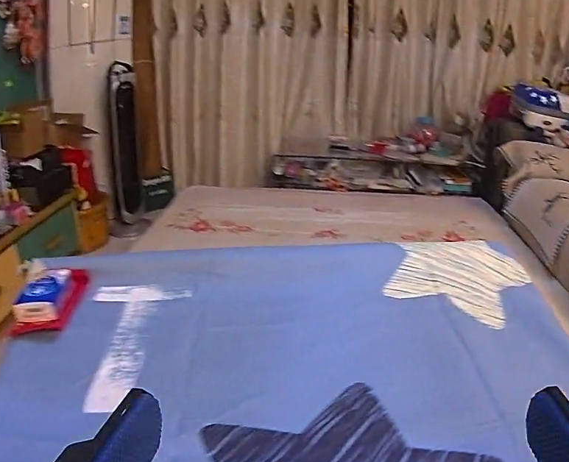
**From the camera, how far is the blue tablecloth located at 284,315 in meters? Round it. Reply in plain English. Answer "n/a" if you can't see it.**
I'd say 0.5 m.

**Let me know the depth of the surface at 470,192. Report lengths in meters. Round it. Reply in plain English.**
Looks like 2.5 m.

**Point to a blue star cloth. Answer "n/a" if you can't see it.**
313,346

